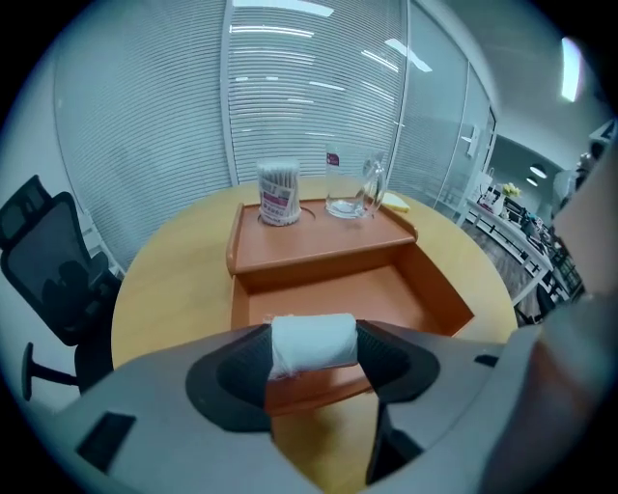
Camera-to-small white roll at [312, 343] range? I'd say 8.6 cm.
Estimate the distance from the camera to the point at [270, 331]. Somewhere near 8.8 cm.
what depth is the orange box at [340, 289] at Maybe 19.2 cm.
What's the distance between the small white roll at [312, 343] and the orange box at [340, 289]? Around 11.3 cm.
Estimate the camera's range to the point at [275, 150]. About 66.9 cm.
Find the distance between the point at [270, 331] and the point at [275, 150]. Straight line: 83.7 cm.
Where along the depth axis is the point at [364, 138], counting from the camera? The point at [364, 138] sits about 77.2 cm away.
